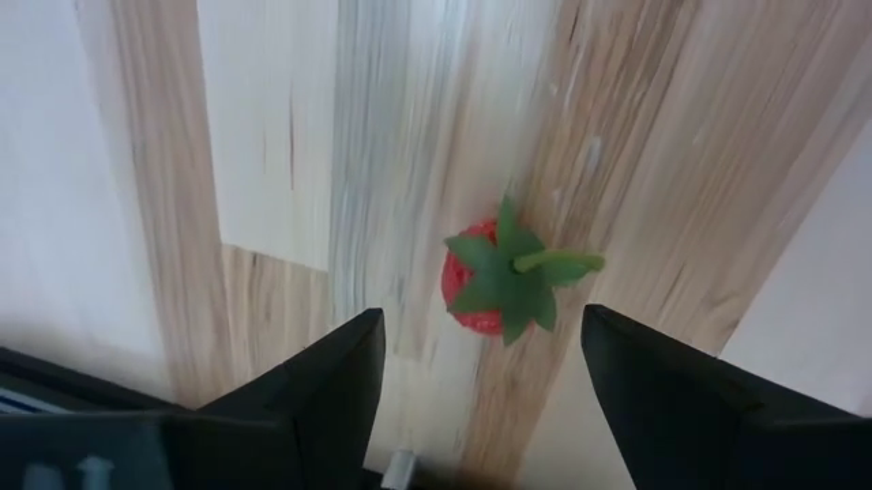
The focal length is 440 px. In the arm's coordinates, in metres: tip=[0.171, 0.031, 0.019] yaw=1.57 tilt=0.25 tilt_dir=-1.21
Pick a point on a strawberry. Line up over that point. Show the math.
Strawberry: at (504, 274)
Where the gripper would land: (483, 318)
Gap right in the picture ≈ 0.004 m
Gap up in the picture ≈ 0.010 m
Picture right, in the arm's axes = (cos(yaw), sin(yaw)) = (cos(1.57), sin(1.57)) = (0.001, 1.000)
Picture up, in the arm's axes = (-sin(yaw), cos(yaw)) = (-1.000, 0.001)
Move = gap right · picture right + gap up · picture up = 0.004 · (0.001, 1.000) + 0.010 · (-1.000, 0.001) = (-0.010, 0.004) m
Goal = tip + move = (0.171, 0.031) + (-0.010, 0.004) = (0.161, 0.035) m
Length of the move = √((-0.010)² + 0.004²) = 0.011 m
Lined up already (within 0.02 m)? 0.011 < 0.02, so yes
